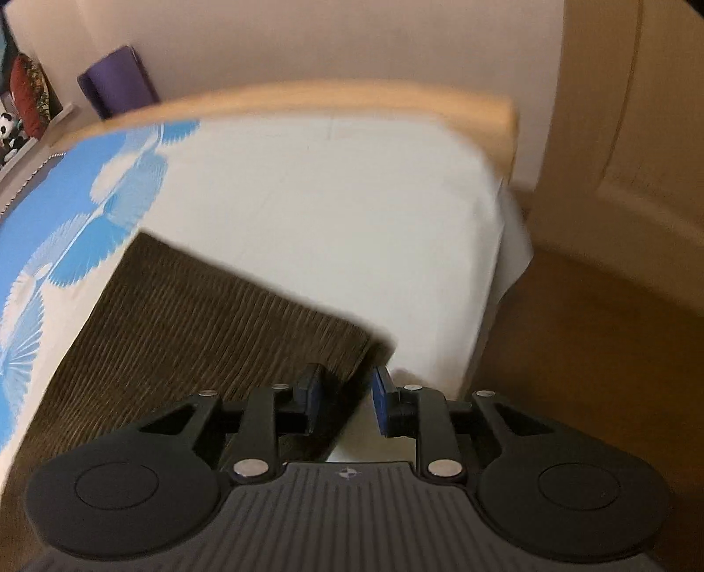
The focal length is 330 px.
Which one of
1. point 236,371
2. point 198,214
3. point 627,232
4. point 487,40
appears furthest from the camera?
point 627,232

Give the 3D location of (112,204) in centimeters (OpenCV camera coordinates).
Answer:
(-36.0, -14.0, 39.3)

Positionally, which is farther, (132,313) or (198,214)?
(198,214)

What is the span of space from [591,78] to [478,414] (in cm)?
74.0

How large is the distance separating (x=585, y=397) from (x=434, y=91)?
0.780 metres

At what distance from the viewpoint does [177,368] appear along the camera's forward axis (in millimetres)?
198

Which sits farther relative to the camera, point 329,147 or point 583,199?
point 583,199

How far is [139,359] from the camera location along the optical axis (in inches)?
8.13

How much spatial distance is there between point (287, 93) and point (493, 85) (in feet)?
1.758

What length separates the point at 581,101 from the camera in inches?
18.80

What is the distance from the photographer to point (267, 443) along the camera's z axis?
6.7 centimetres

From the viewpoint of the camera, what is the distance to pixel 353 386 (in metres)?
0.181

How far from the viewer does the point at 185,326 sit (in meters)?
0.214

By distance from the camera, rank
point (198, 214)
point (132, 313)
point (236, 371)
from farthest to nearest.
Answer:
point (198, 214)
point (132, 313)
point (236, 371)

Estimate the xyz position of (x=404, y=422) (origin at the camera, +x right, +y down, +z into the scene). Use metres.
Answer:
(0.017, 0.038, 0.093)

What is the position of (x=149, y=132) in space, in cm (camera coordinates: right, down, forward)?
(-38.5, -31.6, 49.3)

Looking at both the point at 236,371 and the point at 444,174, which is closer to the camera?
the point at 236,371

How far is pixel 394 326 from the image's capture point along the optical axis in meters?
0.218

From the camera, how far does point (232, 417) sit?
8.6 centimetres

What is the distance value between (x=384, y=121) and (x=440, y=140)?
2.71 inches

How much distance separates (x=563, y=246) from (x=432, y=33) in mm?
691

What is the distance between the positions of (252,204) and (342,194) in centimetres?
9.3

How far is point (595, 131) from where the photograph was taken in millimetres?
511
